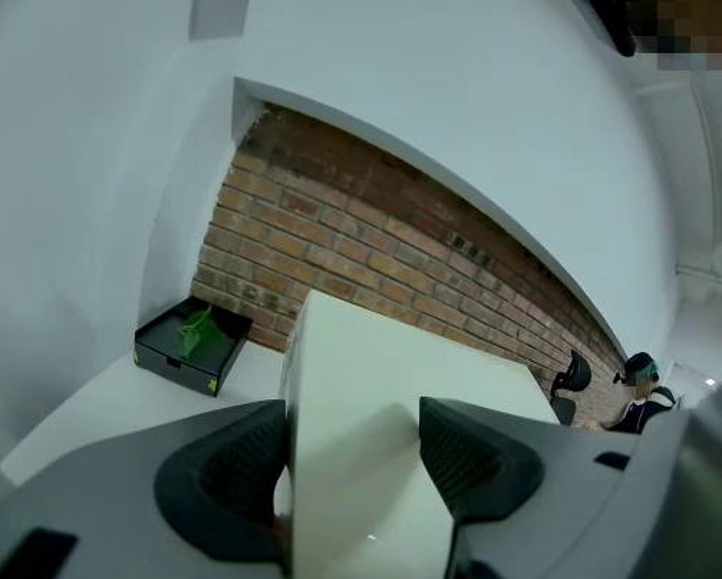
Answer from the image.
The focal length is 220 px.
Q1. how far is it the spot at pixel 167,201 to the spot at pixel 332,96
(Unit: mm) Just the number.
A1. 462

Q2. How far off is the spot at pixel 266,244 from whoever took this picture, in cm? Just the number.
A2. 63.0

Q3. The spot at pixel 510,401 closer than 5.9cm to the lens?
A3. No

